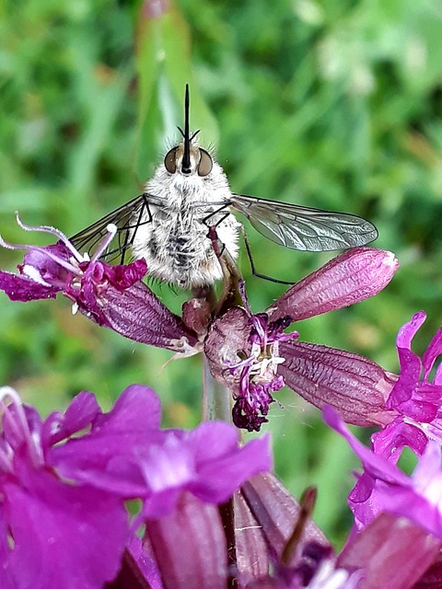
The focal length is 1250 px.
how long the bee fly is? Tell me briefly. Estimated 2.1 cm.
